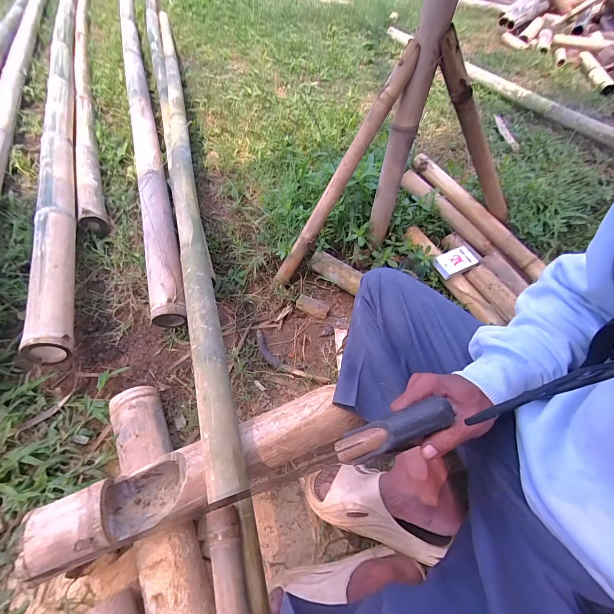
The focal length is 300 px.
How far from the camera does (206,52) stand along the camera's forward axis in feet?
4.885

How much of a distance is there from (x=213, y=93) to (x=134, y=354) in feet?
3.661

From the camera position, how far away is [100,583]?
476mm

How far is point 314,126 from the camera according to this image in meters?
1.115

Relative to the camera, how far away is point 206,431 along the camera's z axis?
1.457 ft

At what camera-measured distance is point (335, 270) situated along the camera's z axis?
84.0cm

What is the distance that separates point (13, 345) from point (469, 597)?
0.926 m

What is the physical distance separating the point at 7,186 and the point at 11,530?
2.897ft

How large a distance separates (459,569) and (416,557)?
242 millimetres

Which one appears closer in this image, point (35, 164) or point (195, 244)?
point (195, 244)

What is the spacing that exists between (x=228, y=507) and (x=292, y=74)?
162.6cm

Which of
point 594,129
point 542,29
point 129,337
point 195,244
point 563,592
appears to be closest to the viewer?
point 563,592

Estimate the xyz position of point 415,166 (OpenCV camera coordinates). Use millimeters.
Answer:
(346, -446, 968)

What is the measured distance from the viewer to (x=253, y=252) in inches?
34.30

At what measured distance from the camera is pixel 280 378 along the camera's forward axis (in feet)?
2.363

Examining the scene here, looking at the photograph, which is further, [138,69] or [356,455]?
[138,69]

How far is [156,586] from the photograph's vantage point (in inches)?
16.78

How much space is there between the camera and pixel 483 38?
1.612 m

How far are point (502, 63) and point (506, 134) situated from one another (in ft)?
1.999

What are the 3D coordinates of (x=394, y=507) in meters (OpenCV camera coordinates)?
(0.139, 0.320, 0.486)

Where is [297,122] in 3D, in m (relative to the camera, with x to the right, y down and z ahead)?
(-0.035, -0.677, 1.122)

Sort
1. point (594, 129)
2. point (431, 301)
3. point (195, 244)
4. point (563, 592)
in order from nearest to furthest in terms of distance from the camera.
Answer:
point (563, 592), point (431, 301), point (195, 244), point (594, 129)

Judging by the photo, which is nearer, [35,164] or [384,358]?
[384,358]
